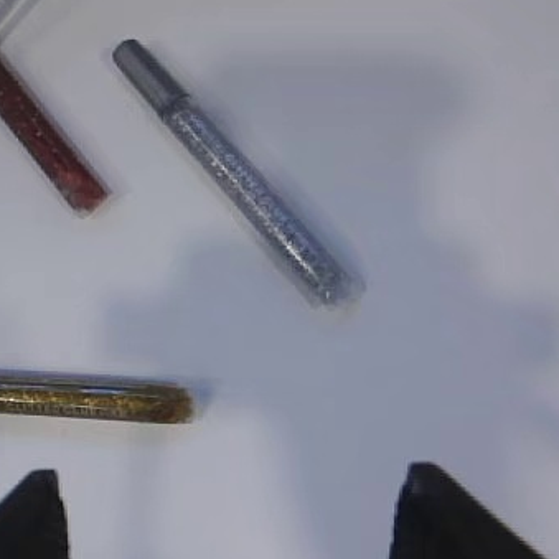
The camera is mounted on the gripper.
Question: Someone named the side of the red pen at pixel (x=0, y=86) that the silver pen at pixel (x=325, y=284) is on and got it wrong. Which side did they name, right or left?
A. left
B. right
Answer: A

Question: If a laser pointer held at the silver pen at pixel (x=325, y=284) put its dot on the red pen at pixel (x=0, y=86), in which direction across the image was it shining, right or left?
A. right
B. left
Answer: B

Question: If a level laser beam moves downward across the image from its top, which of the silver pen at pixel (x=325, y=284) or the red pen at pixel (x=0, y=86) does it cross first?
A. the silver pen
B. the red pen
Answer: B

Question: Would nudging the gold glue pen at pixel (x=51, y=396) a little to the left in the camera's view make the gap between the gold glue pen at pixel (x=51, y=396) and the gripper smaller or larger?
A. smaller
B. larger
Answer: B

